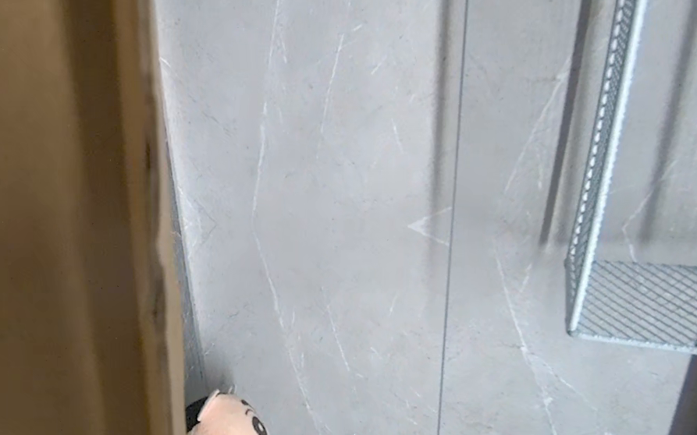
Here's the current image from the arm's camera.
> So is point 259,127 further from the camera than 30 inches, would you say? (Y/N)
N
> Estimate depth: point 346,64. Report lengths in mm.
429
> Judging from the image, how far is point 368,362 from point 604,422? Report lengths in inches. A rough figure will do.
7
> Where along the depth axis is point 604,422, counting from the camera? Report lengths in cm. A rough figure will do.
50
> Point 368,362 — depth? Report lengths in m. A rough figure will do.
0.51
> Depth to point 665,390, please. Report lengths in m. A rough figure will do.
0.48
